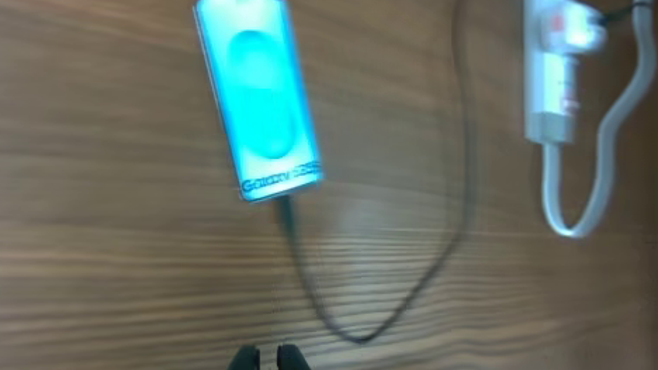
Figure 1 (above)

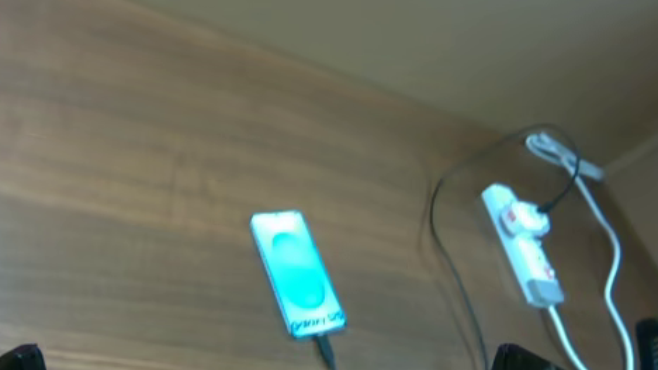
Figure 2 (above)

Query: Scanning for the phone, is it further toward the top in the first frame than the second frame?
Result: yes
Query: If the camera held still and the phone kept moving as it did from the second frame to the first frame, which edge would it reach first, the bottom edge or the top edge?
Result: the top edge
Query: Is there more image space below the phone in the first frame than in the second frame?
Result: yes
